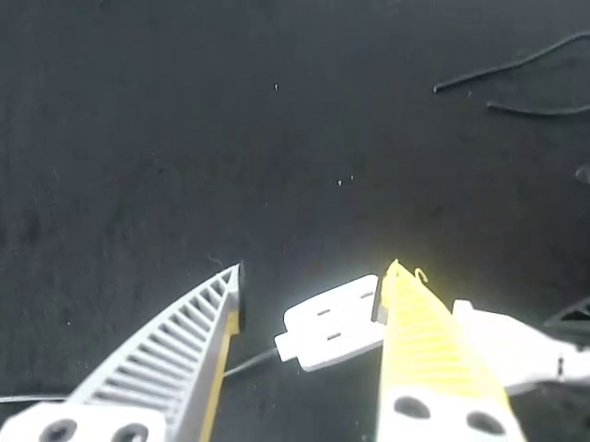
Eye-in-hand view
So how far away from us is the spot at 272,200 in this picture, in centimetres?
24.1
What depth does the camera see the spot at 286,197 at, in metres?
0.242
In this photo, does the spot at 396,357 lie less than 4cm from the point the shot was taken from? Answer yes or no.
No
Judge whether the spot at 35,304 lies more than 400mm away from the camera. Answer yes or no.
No
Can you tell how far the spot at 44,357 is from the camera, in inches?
7.7
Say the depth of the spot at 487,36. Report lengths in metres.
0.313
